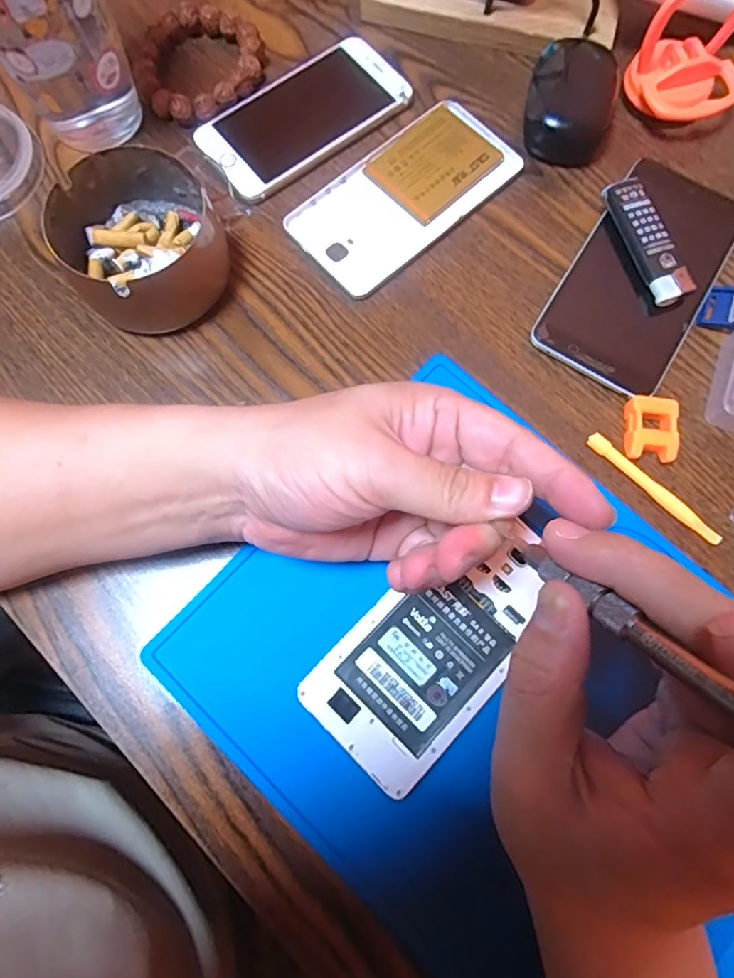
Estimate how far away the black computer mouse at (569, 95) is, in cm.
34.2
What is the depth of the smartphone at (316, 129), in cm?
34.5
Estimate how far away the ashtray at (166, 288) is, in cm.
30.1
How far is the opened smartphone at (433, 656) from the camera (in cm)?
26.8
